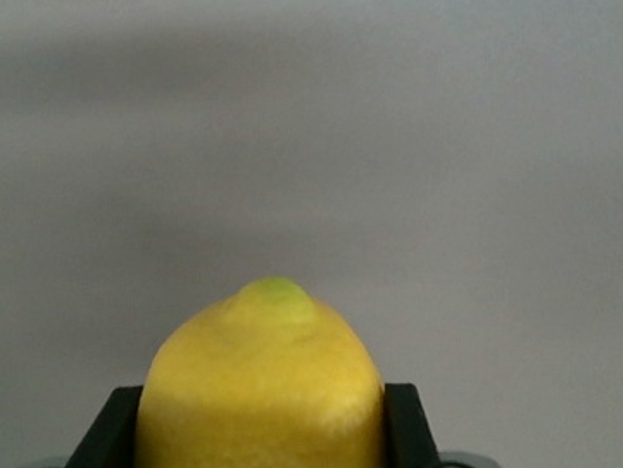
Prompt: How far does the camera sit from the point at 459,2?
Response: 28.1 centimetres

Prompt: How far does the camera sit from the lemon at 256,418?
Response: 14.4 centimetres

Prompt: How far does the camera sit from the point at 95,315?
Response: 32.9 centimetres

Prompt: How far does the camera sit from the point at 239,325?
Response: 15.8 centimetres

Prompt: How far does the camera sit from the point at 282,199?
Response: 31.1 centimetres

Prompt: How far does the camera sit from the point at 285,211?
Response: 31.3 centimetres

